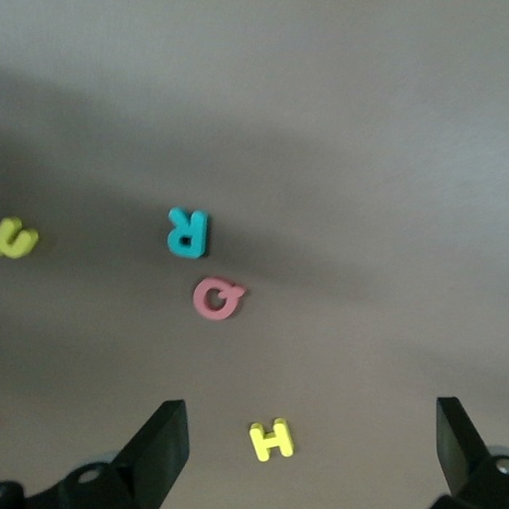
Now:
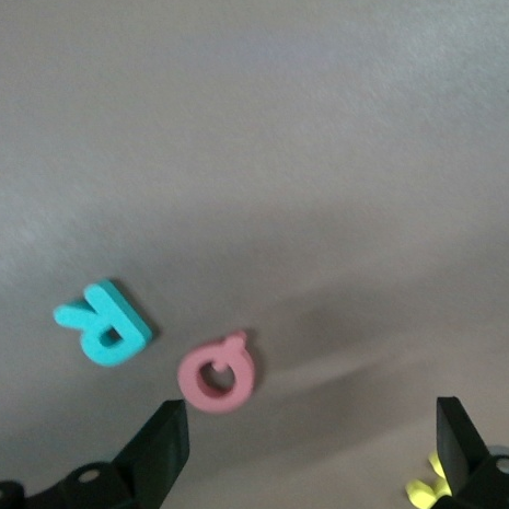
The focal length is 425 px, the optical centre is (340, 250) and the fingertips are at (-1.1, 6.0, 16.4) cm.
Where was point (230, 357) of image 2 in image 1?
[230, 295]
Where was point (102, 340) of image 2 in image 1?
[180, 239]
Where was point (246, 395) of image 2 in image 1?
[222, 318]
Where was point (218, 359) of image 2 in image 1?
[224, 292]
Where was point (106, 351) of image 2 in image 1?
[177, 246]
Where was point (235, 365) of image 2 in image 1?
[230, 300]
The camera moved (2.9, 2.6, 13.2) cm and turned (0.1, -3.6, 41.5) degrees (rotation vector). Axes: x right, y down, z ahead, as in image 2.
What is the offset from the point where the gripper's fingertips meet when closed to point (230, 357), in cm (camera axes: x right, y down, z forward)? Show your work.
In image 1: (230, 295)
Lens distortion: small
Without the rotation = (230, 295) rotated by (-0.1, 3.6, -41.5) degrees = (313, 347)
Disparity in x = 313 − 230 = 83 px
Pixels from centre = 313 − 340 = -27 px
Depth = (focal length × move right − pixels from centre × move ahead) ÷ disparity = (425 × 2.9 − (-27) × 13.2) ÷ 83 = (1232.5 − (-356.4)) ÷ 83 = 1588.9 ÷ 83 = 19.1 cm
Right of the camera = (x − centre x) × depth ÷ focal length = (230 − 340) × 19.1 ÷ 425 = -4.9 cm
Down from the camera = (y − centre y) × depth ÷ focal length = (357 − 250) × 19.1 ÷ 425 = 4.8 cm
From the fingertips = (right, down, depth) − fingertips = (-4.9, 4.8, 19.1) − (-1.1, 6.0, 16.4) = (-3.8, -1.2, 2.7) cm
If I closed now, would that point be between the fingertips? no
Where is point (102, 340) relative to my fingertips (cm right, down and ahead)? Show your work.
In image 1: (180, 239)
Lens distortion: small
Without the rotation = (180, 239) rotated by (-0.1, 3.6, -41.5) degrees = (240, 337)
Disparity in x = 240 − 102 = 138 px
Pixels from centre = 240 − 340 = -100 px
Depth = (focal length × move right − pixels from centre × move ahead) ÷ disparity = (425 × 2.9 − (-100) × 13.2) ÷ 138 = (1232.5 − (-1320)) ÷ 138 = 2552.5 ÷ 138 = 18.5 cm
Right of the camera ≈ -10.5 cm
Down from the camera ≈ 4.0 cm
From the fingertips = (right, down, depth) − fingertips = (-10.5, 4.0, 18.5) − (-1.1, 6.0, 16.4) = (-9.4, -2.0, 2.1) cm
If I closed now, would that point be between the fingertips? no
